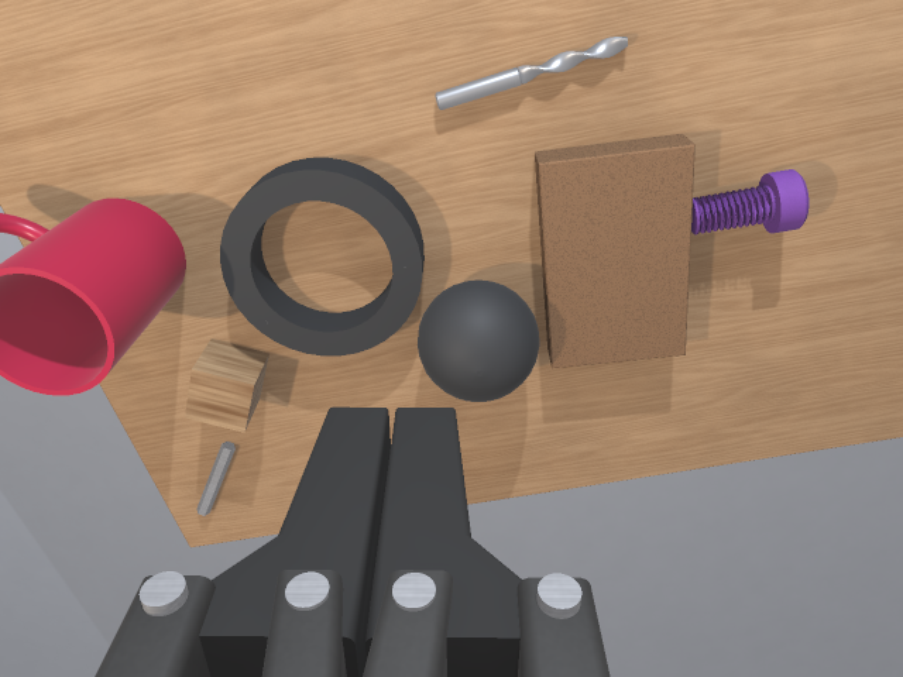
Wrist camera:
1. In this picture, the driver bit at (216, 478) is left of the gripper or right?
left
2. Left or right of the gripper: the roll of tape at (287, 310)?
left
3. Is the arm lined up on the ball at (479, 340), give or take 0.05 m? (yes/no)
no
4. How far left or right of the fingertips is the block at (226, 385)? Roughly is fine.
12 cm to the left
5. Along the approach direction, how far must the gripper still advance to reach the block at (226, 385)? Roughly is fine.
24 cm
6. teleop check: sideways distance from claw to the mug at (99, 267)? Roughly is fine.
15 cm to the left
